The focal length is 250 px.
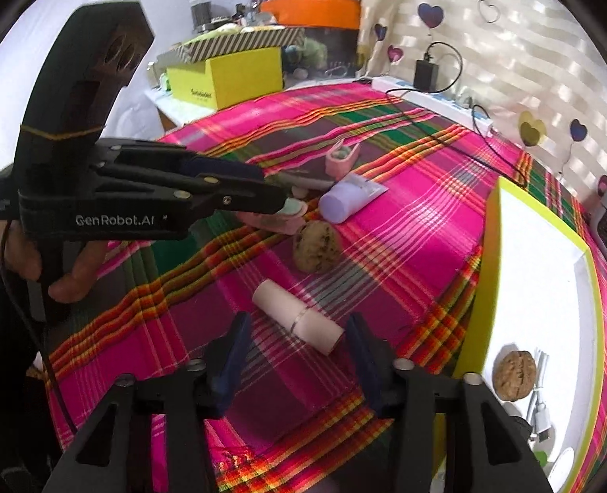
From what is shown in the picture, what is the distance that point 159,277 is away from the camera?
14.8 centimetres

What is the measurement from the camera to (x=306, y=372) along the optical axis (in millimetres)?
113

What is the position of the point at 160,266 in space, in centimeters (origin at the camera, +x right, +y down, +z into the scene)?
(-10.2, 1.4, 15.4)

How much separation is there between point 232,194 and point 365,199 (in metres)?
0.098

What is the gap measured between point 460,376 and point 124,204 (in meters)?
0.168

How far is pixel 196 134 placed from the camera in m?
0.288

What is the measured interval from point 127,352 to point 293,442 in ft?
0.369

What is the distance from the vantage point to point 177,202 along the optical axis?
8.3 centimetres

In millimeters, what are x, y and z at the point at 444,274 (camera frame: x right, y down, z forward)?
(96, 18, 147)

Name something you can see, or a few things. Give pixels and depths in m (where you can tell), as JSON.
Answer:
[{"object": "walnut", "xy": [514, 372]}, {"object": "yellow-green tray", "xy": [492, 268], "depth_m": 0.121}, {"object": "pale pink tube", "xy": [298, 315], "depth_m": 0.118}, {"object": "cable", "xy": [540, 407]}]

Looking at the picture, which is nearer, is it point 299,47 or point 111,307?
point 111,307

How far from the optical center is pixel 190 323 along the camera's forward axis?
12.9cm

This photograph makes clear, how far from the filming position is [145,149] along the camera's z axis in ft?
0.412

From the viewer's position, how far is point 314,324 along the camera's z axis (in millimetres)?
115

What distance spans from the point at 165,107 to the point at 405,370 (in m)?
0.624

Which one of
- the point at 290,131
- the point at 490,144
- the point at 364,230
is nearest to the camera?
the point at 364,230

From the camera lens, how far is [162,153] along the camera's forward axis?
0.442 ft

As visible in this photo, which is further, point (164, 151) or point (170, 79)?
point (170, 79)
